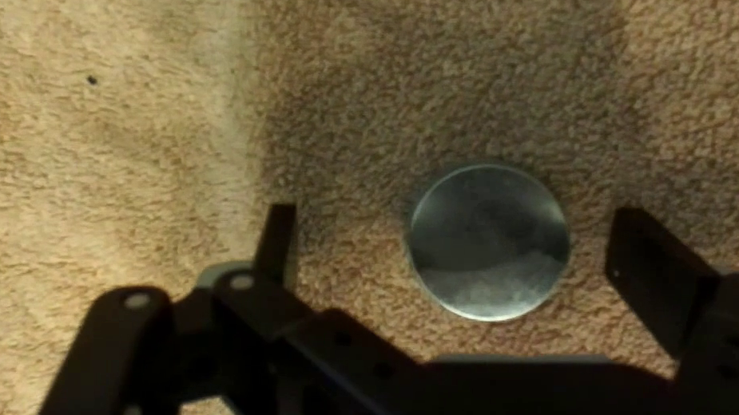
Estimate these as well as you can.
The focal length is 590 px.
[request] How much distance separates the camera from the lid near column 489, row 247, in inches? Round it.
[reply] 6 in
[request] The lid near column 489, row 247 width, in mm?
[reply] 41 mm
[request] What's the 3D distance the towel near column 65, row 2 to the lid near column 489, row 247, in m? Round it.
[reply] 0.15 m
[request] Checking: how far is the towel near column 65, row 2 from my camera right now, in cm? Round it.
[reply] 18 cm
